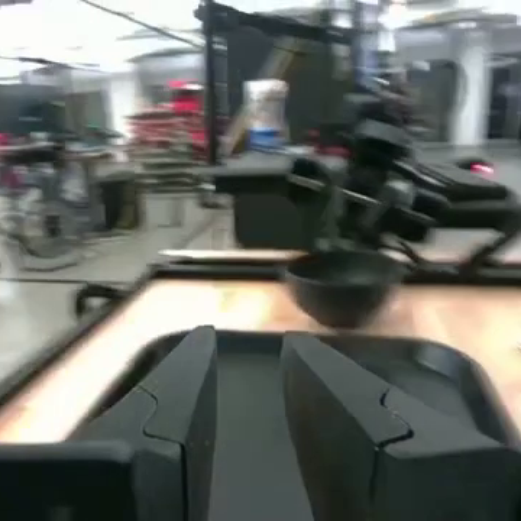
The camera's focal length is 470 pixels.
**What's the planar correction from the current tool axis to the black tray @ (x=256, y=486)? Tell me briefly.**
I'd say 26 mm right and 224 mm down.

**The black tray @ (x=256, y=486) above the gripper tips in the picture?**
No.

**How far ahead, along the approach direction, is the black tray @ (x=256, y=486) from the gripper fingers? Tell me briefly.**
179 mm from the fingertips.

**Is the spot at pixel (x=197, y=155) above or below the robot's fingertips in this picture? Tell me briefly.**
The spot at pixel (x=197, y=155) appears above the robot's fingertips in the picture.

